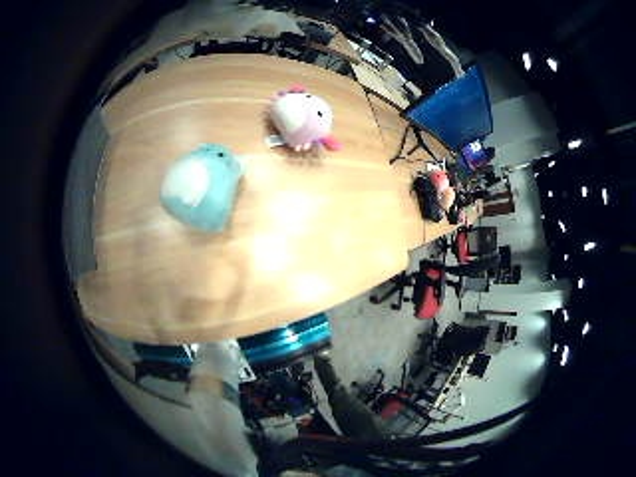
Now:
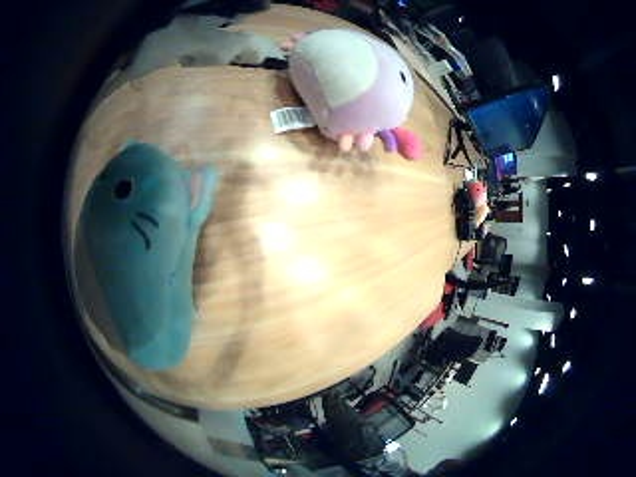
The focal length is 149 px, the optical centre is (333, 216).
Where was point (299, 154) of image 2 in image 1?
[278, 157]
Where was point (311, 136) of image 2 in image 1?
[284, 148]
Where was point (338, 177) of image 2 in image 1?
[300, 168]
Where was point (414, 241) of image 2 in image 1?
[359, 205]
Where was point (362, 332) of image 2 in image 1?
[326, 265]
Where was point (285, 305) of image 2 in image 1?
[272, 229]
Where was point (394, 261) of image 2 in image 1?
[342, 215]
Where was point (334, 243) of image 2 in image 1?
[299, 198]
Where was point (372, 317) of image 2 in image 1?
[332, 252]
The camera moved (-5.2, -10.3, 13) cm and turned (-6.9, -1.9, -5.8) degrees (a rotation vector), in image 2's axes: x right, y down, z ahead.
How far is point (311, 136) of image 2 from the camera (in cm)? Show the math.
In image 1: (284, 148)
Lens distortion: too large to triangulate
Depth by eye: about 13.7 cm
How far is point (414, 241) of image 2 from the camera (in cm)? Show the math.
In image 1: (359, 205)
Lens distortion: too large to triangulate
Depth by eye: about 22.5 cm
